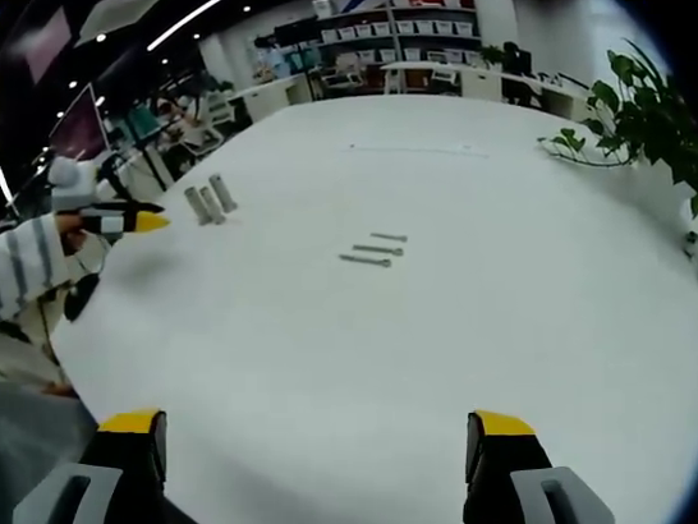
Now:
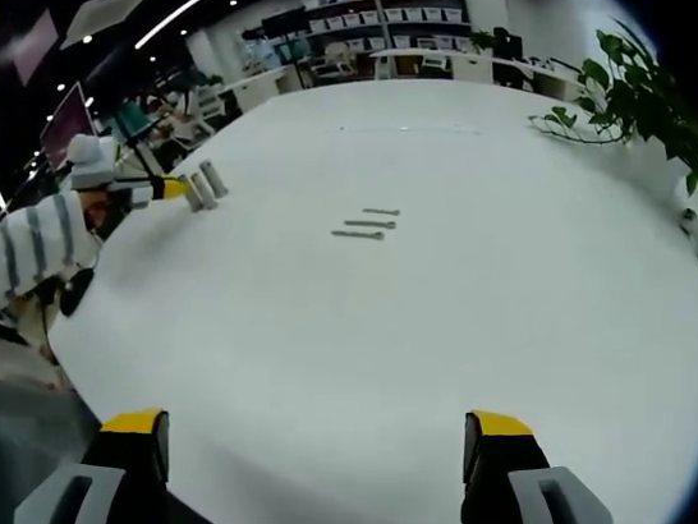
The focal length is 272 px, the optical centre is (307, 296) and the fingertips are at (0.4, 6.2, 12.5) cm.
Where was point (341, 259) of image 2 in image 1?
[348, 283]
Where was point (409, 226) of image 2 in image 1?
[417, 250]
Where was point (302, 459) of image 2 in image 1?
[302, 471]
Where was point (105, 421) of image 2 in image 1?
[103, 421]
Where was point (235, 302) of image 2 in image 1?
[242, 321]
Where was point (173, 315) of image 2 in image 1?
[178, 329]
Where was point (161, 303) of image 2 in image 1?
[167, 316]
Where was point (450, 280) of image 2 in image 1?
[454, 308]
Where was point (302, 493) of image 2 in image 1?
[300, 502]
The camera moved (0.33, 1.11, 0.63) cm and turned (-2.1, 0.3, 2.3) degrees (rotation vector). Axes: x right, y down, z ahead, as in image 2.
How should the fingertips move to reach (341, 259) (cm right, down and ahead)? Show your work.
In image 1: (348, 283)
Lens distortion: too large to triangulate
Estimated depth ≈ 24.4 cm
Right of the camera = (x - centre x) × depth / focal length = (341 - 307) × 24.4 / 272 = 3.0 cm
Down from the camera = (y - centre y) × depth / focal length = (259 - 296) × 24.4 / 272 = -3.3 cm
From the fingertips = (right, down, depth) - fingertips = (3.0, -3.3, 24.4) - (0.4, 6.2, 12.5) = (2.6, -9.5, 11.9) cm
Between the fingers? no
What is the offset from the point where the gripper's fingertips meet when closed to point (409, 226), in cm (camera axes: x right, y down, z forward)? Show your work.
In image 1: (417, 250)
Lens distortion: small
Without the rotation = (417, 250) rotated by (2.1, -0.3, -2.3) degrees = (414, 235)
Disparity in y = 235 - 226 = 9 px, too small to triangulate
Estimated depth ≈ 24.4 cm
Right of the camera ≈ 9.8 cm
Down from the camera ≈ -6.7 cm
From the fingertips = (right, down, depth) - fingertips = (9.8, -6.7, 24.4) - (0.4, 6.2, 12.5) = (9.4, -12.9, 11.9) cm
Between the fingers? no
